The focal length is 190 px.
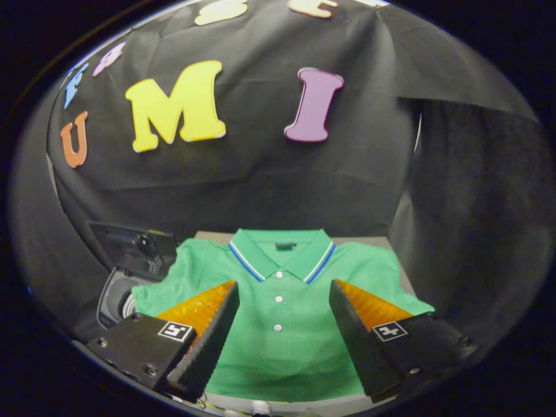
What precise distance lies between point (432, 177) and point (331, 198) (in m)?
0.369

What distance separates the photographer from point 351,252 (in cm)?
25.6

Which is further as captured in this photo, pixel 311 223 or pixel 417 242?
pixel 311 223

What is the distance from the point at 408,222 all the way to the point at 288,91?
0.612 meters

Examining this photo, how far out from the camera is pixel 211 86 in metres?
0.399

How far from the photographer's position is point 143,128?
1.469 feet

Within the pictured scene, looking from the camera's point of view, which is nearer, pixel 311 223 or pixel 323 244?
pixel 323 244

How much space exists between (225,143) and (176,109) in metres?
0.218

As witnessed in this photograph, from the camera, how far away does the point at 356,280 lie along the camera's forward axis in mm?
209

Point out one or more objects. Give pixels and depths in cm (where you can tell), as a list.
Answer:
- table (212, 234)
- shirt (282, 300): 19.2 cm

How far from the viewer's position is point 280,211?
699 millimetres

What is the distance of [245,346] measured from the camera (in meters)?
0.136

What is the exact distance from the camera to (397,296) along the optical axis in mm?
171

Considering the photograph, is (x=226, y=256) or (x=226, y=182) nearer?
(x=226, y=256)

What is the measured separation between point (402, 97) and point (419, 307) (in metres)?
0.594

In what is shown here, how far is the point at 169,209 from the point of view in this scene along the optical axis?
2.198 ft

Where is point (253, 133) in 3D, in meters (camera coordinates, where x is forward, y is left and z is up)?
(0.514, 0.074, 0.257)

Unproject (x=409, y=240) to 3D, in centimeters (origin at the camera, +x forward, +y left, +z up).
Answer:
(51.5, -45.0, -12.4)
